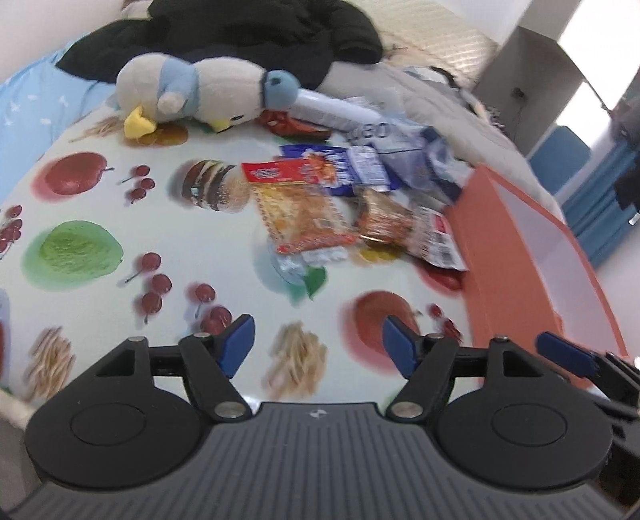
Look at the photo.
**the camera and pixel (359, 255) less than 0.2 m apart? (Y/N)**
N

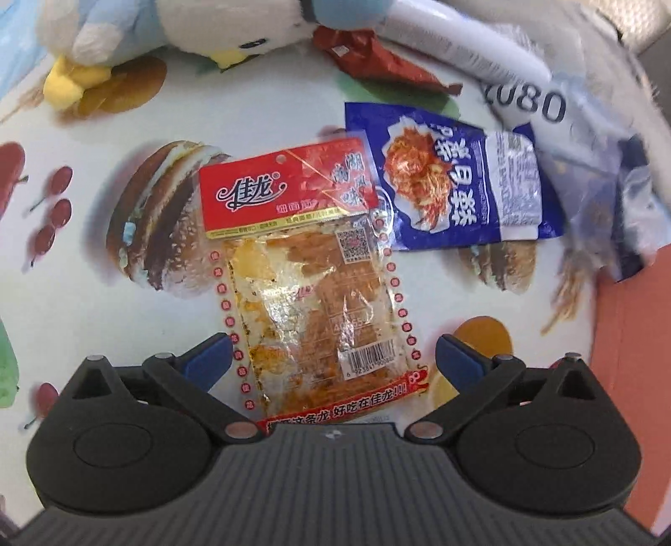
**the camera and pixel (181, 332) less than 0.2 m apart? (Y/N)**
Y

